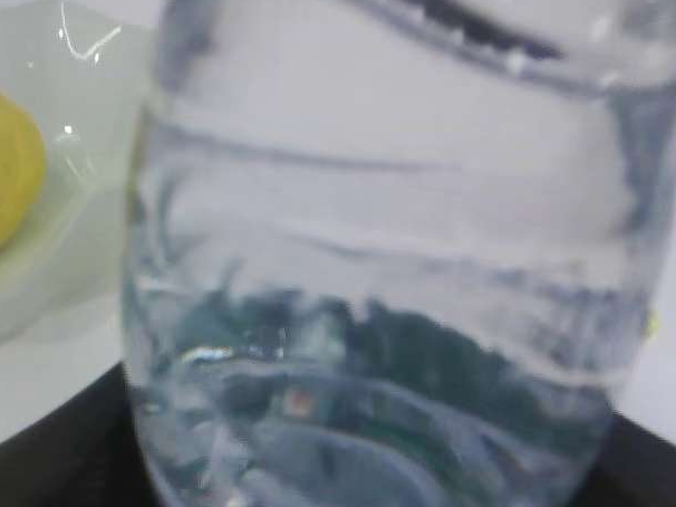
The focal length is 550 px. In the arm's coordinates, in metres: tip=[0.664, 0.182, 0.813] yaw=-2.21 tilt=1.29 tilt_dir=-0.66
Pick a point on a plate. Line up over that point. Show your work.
Plate: pixel (57, 57)
Where the gripper would land: (307, 504)
Offset right in the image ≈ -0.136 m
Offset up in the image ≈ 0.197 m
Image right, in the arm's axes = (cos(yaw), sin(yaw)) = (cos(-2.21), sin(-2.21)) = (-0.597, -0.803)
Image up, in the arm's axes = (-sin(yaw), cos(yaw)) = (0.803, -0.597)
Move = offset right × image right + offset up × image up = -0.136 × (-0.597, -0.803) + 0.197 × (0.803, -0.597) = (0.239, -0.008) m
Target = tip + move = (0.664, 0.182) + (0.239, -0.008) = (0.903, 0.174) m
Length of the move = √(0.239² + (-0.008)²) = 0.239 m
Lined up already (within 0.02 m)? 0.239 ≥ 0.02, so no
